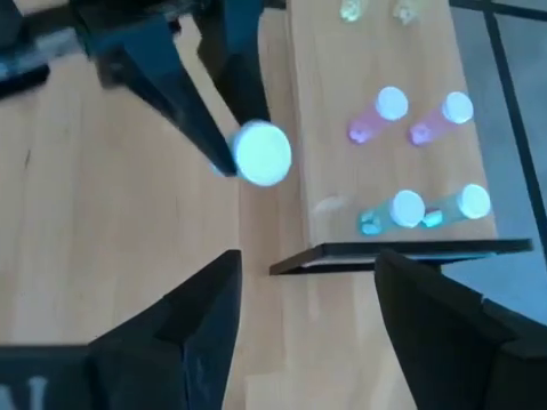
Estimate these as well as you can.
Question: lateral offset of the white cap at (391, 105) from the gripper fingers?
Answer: 3.4 inches right

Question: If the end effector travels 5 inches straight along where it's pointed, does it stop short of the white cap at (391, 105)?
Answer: yes

